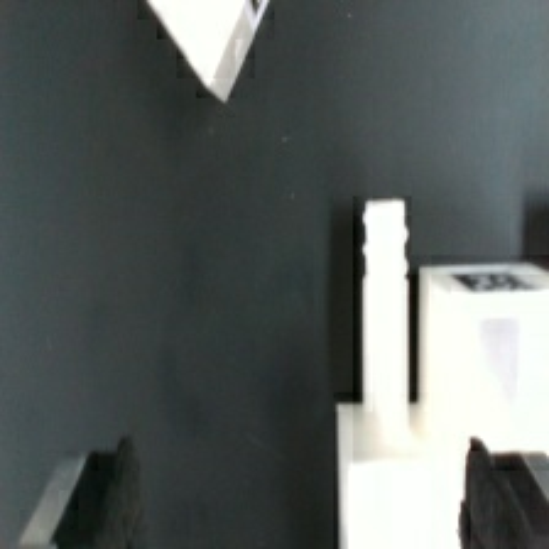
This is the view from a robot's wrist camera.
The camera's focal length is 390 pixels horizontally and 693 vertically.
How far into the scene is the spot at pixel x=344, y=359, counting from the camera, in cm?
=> 15.1 cm.
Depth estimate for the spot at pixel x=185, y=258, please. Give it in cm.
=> 15.0 cm.
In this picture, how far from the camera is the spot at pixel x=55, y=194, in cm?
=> 15.0 cm.
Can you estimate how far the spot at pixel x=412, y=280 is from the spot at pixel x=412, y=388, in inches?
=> 0.9 in.
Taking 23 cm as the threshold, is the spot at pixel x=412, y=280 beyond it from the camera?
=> No.
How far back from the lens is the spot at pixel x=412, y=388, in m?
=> 0.151 m.
